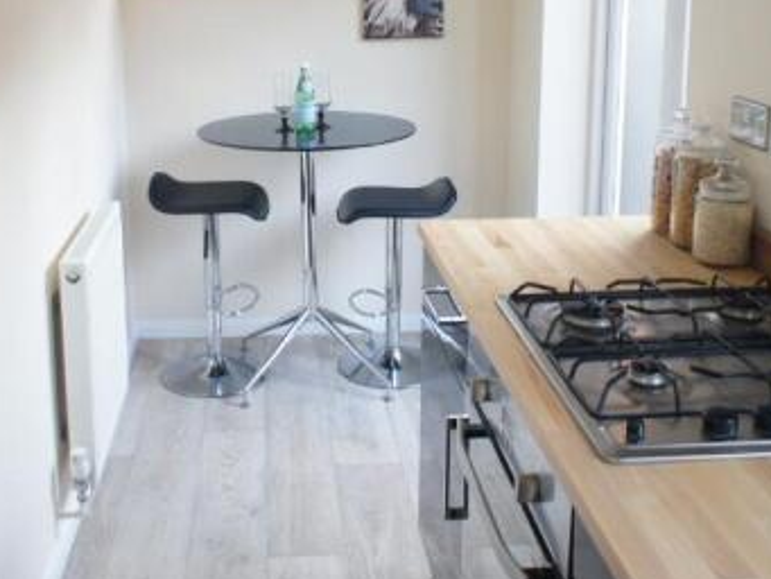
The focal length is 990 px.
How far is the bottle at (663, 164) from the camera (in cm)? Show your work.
Edge pixels: (684, 107), (654, 231)
Real span ≈ 26.8 cm
Apparent span = √((684 − 654)² + (231 − 107)²) = 128 px
Distance from the camera = focal length × real span / apparent span = 990 × 26.8 / 128 = 207.3 cm
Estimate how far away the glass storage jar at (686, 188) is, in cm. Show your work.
Edge pixels: (707, 124), (669, 238)
Real span ≈ 24.1 cm
Apparent span = √((707 − 669)² + (238 − 124)²) = 120 px
Distance from the camera = focal length × real span / apparent span = 990 × 24.1 / 120 = 198.8 cm
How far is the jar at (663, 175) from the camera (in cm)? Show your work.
Edge pixels: (684, 107), (654, 231)
Real span ≈ 26.8 cm
Apparent span = √((684 − 654)² + (231 − 107)²) = 128 px
Distance from the camera = focal length × real span / apparent span = 990 × 26.8 / 128 = 207.3 cm
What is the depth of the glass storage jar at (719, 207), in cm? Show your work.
Edge pixels: (730, 160), (719, 268)
Real span ≈ 20.7 cm
Apparent span = √((730 − 719)² + (268 − 160)²) = 109 px
Distance from the camera = focal length × real span / apparent span = 990 × 20.7 / 109 = 188.0 cm
